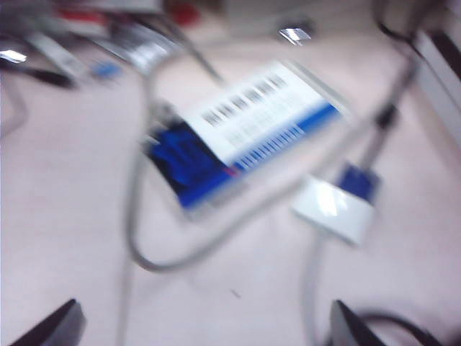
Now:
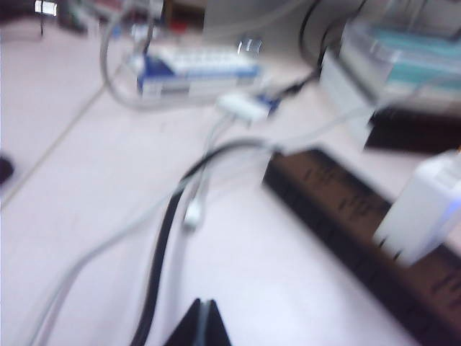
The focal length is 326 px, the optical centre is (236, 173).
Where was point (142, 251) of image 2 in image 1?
out of view
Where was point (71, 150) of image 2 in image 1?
out of view
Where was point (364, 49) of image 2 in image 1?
out of view
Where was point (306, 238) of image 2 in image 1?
out of view
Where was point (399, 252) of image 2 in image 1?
out of view
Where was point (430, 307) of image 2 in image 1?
out of view
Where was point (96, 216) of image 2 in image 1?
out of view
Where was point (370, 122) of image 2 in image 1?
out of view
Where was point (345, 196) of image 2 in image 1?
out of view
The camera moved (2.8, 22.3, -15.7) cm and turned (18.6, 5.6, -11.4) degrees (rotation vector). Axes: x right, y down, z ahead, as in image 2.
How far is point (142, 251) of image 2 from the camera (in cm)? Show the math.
Match in image 1: out of view, so can't triangulate
Depth by eye ≈ 24.1 cm
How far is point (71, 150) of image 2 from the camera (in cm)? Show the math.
Match in image 1: out of view, so can't triangulate
Depth by eye ≈ 31.9 cm
